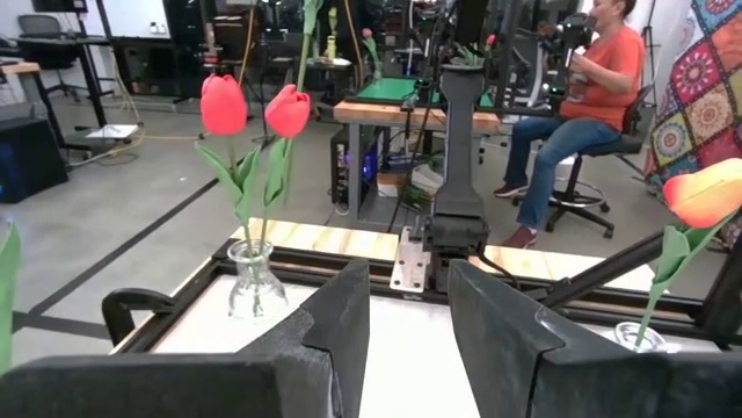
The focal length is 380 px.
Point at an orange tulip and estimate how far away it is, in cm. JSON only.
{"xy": [704, 192], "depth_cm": 21.5}
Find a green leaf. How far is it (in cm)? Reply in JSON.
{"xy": [12, 247], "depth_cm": 17.8}
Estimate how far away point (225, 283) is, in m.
0.58
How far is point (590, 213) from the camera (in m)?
2.54
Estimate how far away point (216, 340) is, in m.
0.48
